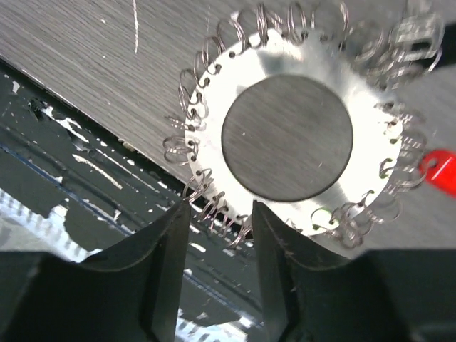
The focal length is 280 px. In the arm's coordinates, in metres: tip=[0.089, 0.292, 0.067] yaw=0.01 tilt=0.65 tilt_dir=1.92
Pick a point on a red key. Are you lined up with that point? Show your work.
Red key: pixel (440, 160)
Going straight down, the gripper lands at: (240, 178)
Offset right in the picture ~ 0.123 m
Offset up in the picture ~ 0.021 m
Picture right, in the arm's axes = (cos(yaw), sin(yaw)) = (cos(0.01), sin(0.01)) = (1.000, 0.010)
Picture up, in the arm's axes = (-sin(yaw), cos(yaw)) = (-0.010, 1.000)
Move = offset right * picture right + offset up * picture up = 0.123 * (1.000, 0.010) + 0.021 * (-0.010, 1.000) = (0.123, 0.022) m
New position = tip + move = (0.089, 0.292) + (0.123, 0.022) = (0.212, 0.314) m
Length of the move = sqrt(0.123**2 + 0.022**2) = 0.125 m
Lined up (within 0.02 m)? 0.125 >= 0.02, so no
